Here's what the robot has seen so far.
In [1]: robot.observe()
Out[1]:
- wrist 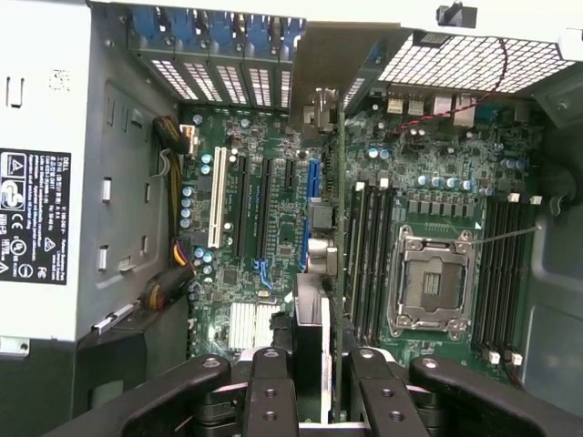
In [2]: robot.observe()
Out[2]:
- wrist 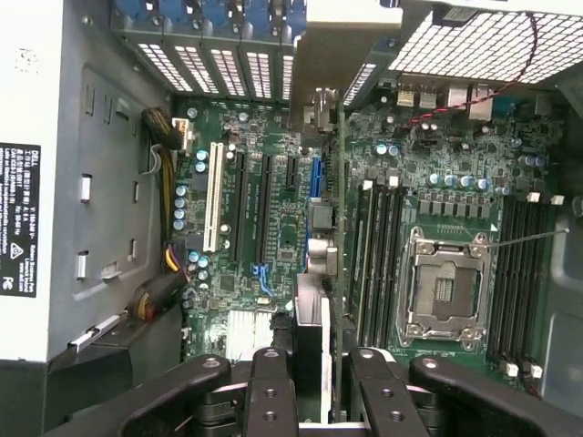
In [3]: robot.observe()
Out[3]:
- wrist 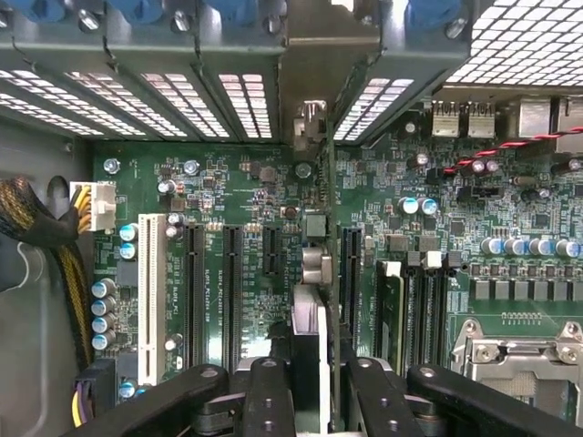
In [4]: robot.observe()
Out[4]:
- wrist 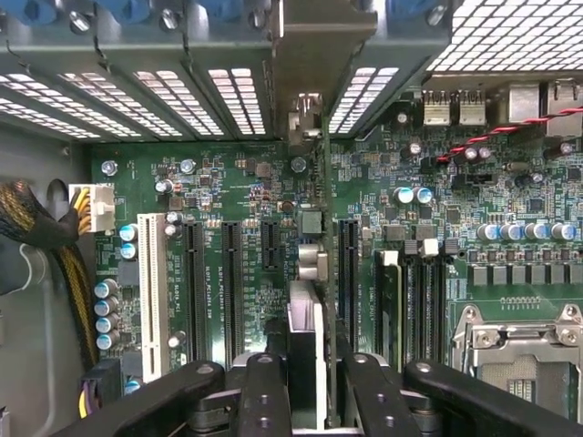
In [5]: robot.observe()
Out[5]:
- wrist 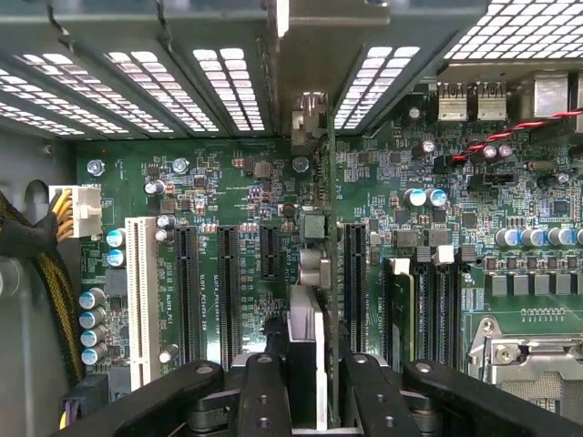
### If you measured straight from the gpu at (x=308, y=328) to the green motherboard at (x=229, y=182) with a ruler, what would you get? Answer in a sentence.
In the real scene, the gpu at (x=308, y=328) and the green motherboard at (x=229, y=182) are separated by 8.7 cm, point to point.

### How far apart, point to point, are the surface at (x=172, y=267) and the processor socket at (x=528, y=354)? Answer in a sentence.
The distance separating the surface at (x=172, y=267) and the processor socket at (x=528, y=354) is roughly 18.0 cm.

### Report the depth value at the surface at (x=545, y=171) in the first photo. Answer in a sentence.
The surface at (x=545, y=171) in the first photo lies at roughly 31.6 cm from the camera.

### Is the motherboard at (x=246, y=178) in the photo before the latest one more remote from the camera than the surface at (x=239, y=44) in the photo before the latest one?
yes

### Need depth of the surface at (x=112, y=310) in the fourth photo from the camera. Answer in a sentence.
The estimated depth of the surface at (x=112, y=310) in the fourth photo from the camera is 18.8 cm.

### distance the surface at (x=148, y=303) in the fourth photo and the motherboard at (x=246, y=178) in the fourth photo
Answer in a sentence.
Between the surface at (x=148, y=303) in the fourth photo and the motherboard at (x=246, y=178) in the fourth photo, the distance is 8.1 cm.

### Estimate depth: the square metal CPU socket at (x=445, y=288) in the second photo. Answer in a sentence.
The distance from the camera to the square metal CPU socket at (x=445, y=288) in the second photo is 29.9 cm.

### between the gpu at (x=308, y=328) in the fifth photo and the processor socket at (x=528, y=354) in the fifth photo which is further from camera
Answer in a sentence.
Of the gpu at (x=308, y=328) in the fifth photo and the processor socket at (x=528, y=354) in the fifth photo, the camera is farther from the processor socket.

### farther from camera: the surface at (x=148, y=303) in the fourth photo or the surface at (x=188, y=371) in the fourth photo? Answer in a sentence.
Comparing the surface at (x=148, y=303) in the fourth photo with the surface at (x=188, y=371) in the fourth photo, the object at greater depth is the surface at (x=148, y=303) in the fourth photo.

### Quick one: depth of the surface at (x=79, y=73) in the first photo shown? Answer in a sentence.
The surface at (x=79, y=73) in the first photo shown lies at roughly 16.9 cm from the camera.

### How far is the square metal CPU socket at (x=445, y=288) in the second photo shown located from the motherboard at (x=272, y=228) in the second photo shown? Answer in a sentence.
From the square metal CPU socket at (x=445, y=288) in the second photo shown to the motherboard at (x=272, y=228) in the second photo shown it is 15.3 cm.

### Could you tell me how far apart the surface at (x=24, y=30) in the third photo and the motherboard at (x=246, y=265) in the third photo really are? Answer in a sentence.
distance from the surface at (x=24, y=30) in the third photo to the motherboard at (x=246, y=265) in the third photo is roughly 13.3 cm

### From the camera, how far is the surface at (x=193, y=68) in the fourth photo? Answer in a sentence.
The distance from the camera to the surface at (x=193, y=68) in the fourth photo is 9.4 cm.

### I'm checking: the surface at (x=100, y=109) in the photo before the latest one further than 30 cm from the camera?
no

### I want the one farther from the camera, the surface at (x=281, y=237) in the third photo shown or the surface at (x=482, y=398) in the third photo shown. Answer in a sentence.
Of the surface at (x=281, y=237) in the third photo shown and the surface at (x=482, y=398) in the third photo shown, the one with the larger depth is the surface at (x=281, y=237) in the third photo shown.

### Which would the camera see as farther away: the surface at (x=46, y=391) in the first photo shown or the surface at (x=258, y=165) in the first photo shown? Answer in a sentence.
Of the two, the surface at (x=46, y=391) in the first photo shown and the surface at (x=258, y=165) in the first photo shown, the farther is the surface at (x=258, y=165) in the first photo shown.

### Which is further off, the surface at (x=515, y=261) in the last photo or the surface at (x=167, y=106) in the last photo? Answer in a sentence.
Measured from the camera, the farther of the surface at (x=515, y=261) in the last photo and the surface at (x=167, y=106) in the last photo is the surface at (x=515, y=261) in the last photo.

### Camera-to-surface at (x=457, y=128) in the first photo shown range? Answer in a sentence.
From where the picture was taken, the surface at (x=457, y=128) in the first photo shown is about 30.6 cm away.

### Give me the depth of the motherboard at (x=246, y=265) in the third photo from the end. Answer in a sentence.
The estimated depth of the motherboard at (x=246, y=265) in the third photo from the end from the camera is 18.8 cm.

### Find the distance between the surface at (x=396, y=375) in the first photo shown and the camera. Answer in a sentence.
The surface at (x=396, y=375) in the first photo shown lies at roughly 10.5 cm from the camera.

